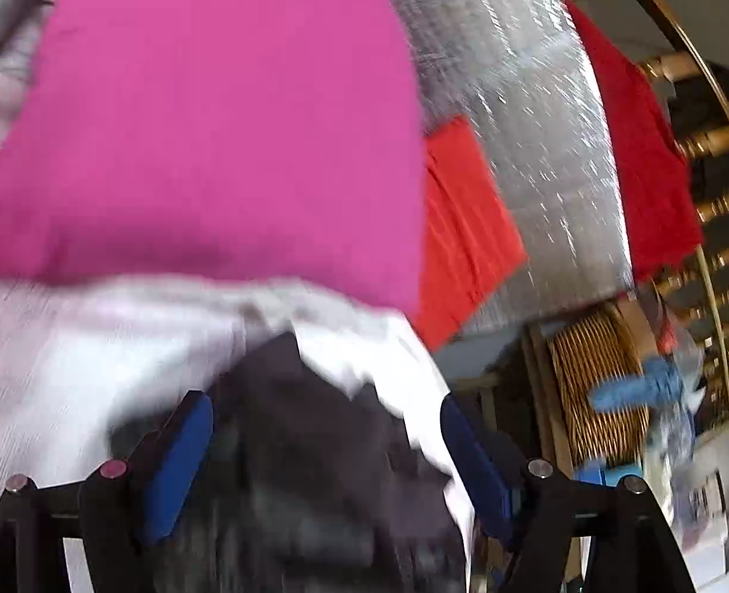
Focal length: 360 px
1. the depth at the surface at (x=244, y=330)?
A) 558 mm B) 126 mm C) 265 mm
C
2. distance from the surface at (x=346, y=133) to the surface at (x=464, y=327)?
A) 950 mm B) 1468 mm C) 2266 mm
A
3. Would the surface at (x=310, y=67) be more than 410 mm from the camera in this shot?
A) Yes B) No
B
